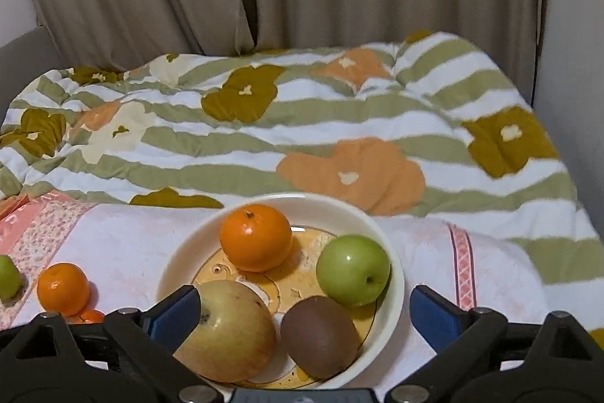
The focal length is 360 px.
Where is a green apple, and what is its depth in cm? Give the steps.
Pixel: (353, 270)
Edges: (317, 260), (388, 282)
Apparent size = √((388 - 317)² + (282 - 260)²) = 74 px
Physical size ≈ 5.5 cm
Depth = focal length × physical size / apparent size = 360 × 5.5 / 74 = 26.8 cm
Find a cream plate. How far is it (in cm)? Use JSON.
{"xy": [375, 226], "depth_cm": 30.0}
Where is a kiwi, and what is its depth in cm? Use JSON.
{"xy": [319, 337], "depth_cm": 22.3}
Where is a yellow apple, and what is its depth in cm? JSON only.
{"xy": [230, 333], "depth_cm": 21.3}
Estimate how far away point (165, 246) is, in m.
0.363
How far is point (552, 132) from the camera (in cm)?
99.2
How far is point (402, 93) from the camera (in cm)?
79.9
